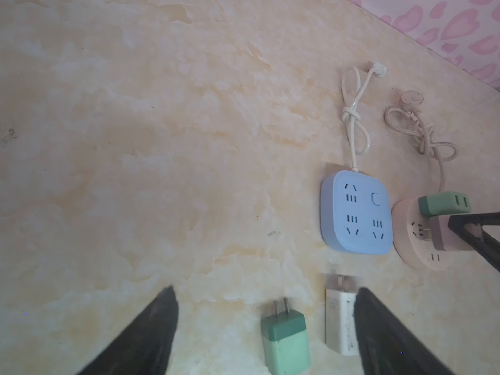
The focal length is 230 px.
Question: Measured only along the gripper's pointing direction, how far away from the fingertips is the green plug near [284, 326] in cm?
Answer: 7.7

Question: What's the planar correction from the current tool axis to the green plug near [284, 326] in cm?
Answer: 2.3 to the right, 14.3 down

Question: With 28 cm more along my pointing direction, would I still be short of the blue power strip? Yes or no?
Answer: no

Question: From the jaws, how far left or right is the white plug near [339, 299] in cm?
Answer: 8.7 to the right

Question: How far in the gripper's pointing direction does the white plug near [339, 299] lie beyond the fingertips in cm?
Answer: 10.7

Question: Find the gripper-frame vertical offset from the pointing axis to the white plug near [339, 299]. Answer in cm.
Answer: 14.8 down

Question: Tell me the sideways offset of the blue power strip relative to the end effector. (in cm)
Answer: 12.2 to the right

